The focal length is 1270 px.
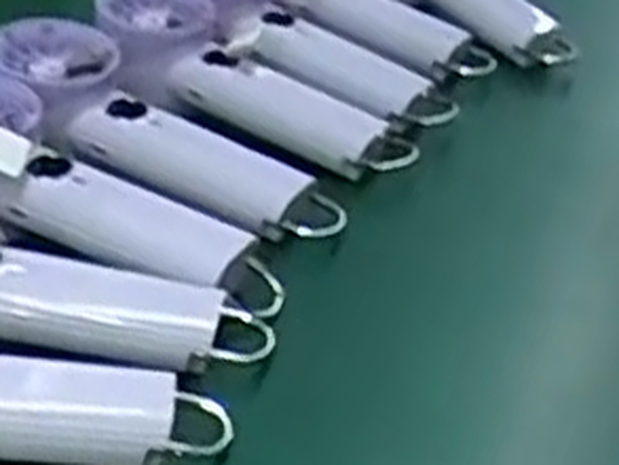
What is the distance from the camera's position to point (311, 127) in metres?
0.681

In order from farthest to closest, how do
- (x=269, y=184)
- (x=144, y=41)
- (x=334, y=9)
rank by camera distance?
(x=334, y=9) > (x=144, y=41) > (x=269, y=184)

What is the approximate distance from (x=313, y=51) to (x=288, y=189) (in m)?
0.151

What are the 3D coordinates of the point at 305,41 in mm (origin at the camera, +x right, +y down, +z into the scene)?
(-2, -112, 743)

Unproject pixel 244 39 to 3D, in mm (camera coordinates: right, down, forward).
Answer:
(-35, -104, 691)

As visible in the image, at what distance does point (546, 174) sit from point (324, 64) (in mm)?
147

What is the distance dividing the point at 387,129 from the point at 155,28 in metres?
0.140

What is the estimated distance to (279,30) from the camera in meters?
0.739

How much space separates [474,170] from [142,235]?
0.742ft

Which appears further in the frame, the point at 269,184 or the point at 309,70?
the point at 309,70

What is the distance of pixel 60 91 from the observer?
656 millimetres

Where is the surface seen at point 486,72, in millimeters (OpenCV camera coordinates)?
(109, -99, 776)

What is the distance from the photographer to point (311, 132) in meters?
0.681

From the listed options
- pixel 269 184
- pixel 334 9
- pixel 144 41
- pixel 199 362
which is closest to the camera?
pixel 199 362

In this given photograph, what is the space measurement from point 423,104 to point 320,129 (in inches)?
3.09

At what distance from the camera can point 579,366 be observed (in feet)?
2.249

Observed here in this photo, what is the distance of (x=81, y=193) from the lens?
1.898ft

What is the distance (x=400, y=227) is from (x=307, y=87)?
0.104m

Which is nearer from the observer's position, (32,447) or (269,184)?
(32,447)

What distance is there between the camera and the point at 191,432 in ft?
1.632

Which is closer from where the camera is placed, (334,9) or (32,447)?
(32,447)

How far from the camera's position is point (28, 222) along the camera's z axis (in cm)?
58.1

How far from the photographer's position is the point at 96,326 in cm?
51.6
